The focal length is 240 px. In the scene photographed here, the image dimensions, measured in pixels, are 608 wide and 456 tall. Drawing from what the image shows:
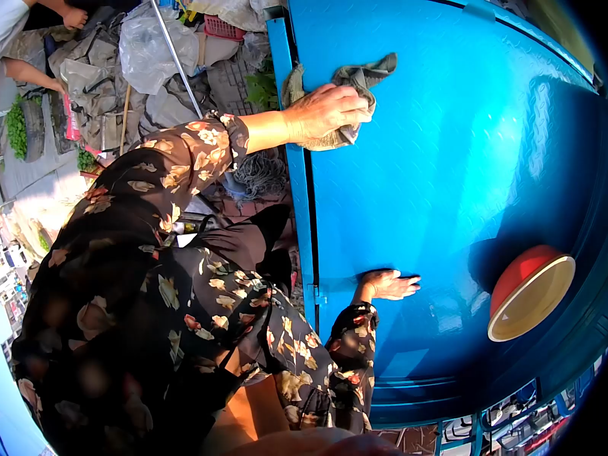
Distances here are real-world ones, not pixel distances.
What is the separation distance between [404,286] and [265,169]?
2.677 ft

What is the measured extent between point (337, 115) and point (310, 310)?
63.2 centimetres

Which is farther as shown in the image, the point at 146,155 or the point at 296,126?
the point at 296,126

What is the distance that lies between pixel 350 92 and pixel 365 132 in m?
0.09

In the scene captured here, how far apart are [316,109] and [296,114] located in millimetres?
34

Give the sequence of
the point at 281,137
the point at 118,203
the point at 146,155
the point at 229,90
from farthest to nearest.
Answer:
the point at 229,90 → the point at 281,137 → the point at 146,155 → the point at 118,203

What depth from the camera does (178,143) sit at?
0.24 m

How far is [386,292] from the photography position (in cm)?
60.0

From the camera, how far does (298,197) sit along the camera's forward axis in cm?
53.1

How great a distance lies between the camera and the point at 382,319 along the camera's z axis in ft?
2.32

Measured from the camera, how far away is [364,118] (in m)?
0.36

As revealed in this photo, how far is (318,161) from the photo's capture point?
0.46 meters

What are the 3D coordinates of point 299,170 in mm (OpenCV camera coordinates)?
(-8, -122, 491)

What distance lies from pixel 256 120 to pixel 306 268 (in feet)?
1.47

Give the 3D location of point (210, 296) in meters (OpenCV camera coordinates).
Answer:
(-0.101, 0.077, 0.236)

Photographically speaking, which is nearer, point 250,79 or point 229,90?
point 250,79

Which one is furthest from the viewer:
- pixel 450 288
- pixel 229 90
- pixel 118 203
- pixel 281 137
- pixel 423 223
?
pixel 229 90

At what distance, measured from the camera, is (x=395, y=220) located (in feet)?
1.64

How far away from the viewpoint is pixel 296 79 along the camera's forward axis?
0.35 m

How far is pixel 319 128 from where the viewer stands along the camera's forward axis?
351 mm

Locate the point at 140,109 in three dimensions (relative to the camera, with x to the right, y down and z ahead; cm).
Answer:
(-83.1, -62.3, 88.3)

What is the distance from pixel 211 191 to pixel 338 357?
1115mm
